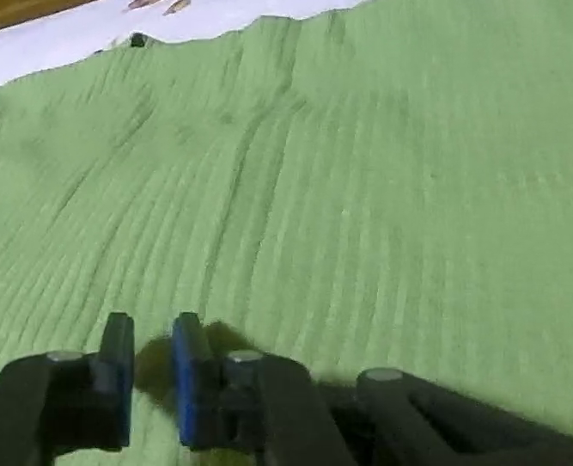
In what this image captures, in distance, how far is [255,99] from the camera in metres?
0.256

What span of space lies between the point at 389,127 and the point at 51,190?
0.465 ft

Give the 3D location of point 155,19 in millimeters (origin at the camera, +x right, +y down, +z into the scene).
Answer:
(-74, -124, 352)

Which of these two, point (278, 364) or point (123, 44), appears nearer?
point (278, 364)

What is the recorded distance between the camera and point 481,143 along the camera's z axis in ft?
0.655

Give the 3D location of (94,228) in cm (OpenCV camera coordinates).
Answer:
(-7.1, -0.1, 23.2)

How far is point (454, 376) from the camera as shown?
0.151 meters

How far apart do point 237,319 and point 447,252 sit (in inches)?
2.46

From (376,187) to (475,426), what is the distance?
0.425 feet

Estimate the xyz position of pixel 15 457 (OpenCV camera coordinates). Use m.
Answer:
(-0.029, 0.026, 0.064)

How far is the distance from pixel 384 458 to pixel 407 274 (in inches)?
4.11

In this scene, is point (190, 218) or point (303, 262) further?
point (190, 218)

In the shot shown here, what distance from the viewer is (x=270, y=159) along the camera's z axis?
0.744 ft

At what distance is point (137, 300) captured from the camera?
0.200 m

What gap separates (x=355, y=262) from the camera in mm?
185

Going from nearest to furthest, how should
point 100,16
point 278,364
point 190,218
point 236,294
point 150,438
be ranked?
point 278,364
point 150,438
point 236,294
point 190,218
point 100,16

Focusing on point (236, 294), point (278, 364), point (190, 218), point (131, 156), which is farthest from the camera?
point (131, 156)

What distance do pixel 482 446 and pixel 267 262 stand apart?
0.125 metres

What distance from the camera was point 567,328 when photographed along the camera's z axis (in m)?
0.148

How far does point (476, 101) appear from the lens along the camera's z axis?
21.3 cm

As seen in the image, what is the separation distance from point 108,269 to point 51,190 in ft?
0.216

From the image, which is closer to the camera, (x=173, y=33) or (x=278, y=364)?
(x=278, y=364)

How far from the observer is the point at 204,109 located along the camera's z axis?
0.865 ft
